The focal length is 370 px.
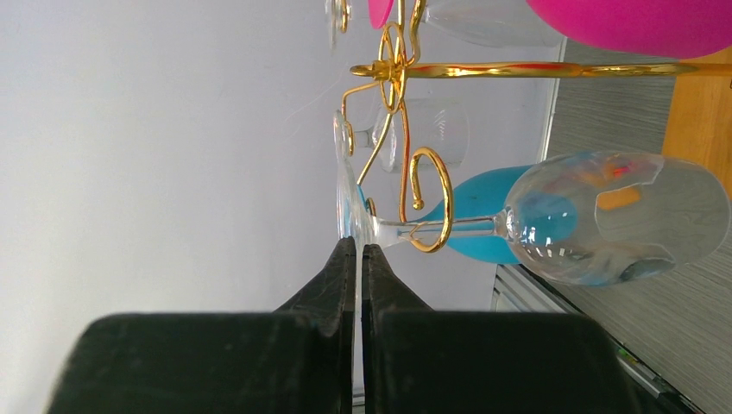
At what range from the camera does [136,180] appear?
545 mm

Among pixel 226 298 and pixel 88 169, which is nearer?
pixel 88 169

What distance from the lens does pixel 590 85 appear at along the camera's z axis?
1.584 ft

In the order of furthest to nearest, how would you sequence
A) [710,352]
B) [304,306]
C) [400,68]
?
[710,352] > [400,68] > [304,306]

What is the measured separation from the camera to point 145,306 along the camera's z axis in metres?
0.61

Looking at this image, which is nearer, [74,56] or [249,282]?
[74,56]

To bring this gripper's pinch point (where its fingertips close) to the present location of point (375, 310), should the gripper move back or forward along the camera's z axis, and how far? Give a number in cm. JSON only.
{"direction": "back", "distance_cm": 7.1}

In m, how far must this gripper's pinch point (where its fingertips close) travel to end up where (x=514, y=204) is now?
0.08

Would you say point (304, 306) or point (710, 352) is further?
point (710, 352)

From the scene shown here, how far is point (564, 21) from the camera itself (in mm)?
169

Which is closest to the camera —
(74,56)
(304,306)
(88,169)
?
(304,306)

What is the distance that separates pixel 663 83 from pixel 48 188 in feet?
2.56

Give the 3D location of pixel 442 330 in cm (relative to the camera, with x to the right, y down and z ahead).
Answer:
(0.7, 1.1, 3.3)

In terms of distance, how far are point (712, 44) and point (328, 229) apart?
53.0 cm

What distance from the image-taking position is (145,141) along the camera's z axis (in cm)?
53.0

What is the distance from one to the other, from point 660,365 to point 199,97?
26.12 inches

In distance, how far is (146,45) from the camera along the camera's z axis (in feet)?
1.61

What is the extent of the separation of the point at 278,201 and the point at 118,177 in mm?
230

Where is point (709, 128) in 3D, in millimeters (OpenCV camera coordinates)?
(304, -71, 329)

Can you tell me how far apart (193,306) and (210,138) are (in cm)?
28.8

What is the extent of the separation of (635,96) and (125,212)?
69.6cm

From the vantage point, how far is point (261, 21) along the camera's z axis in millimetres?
511

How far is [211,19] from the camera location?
19.59 inches

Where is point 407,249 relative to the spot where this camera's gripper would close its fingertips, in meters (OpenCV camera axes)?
(0.074, 0.058, 0.530)

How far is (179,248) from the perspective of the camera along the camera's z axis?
59.1cm

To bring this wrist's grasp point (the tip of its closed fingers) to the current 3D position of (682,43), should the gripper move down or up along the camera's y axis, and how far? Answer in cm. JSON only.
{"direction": "up", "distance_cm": 9.0}

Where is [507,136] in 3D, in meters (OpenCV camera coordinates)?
(0.241, -0.124, 0.647)
